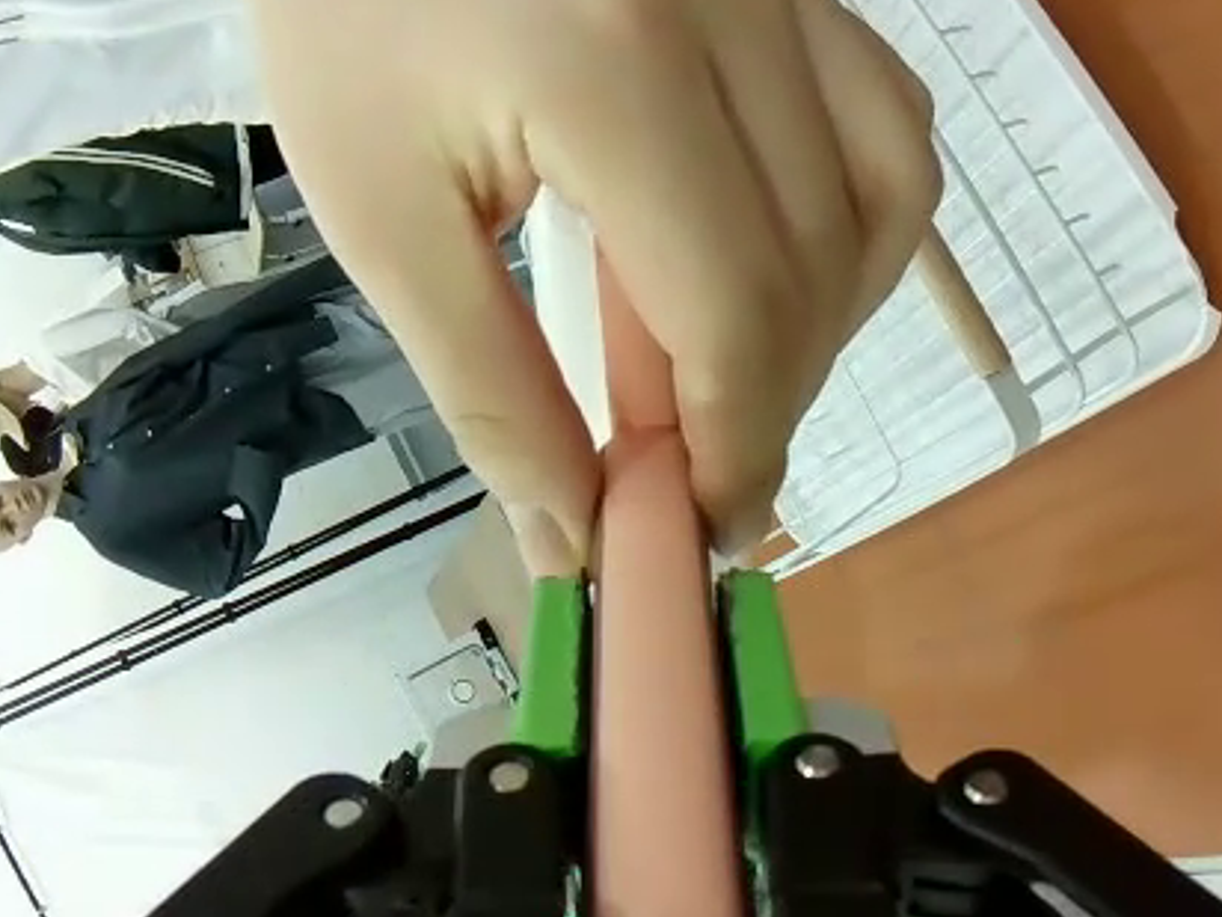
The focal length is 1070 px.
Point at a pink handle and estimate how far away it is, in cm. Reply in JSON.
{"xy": [654, 770], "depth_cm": 11.4}
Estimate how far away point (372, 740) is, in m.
3.283
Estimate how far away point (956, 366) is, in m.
0.598
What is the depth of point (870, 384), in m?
0.674
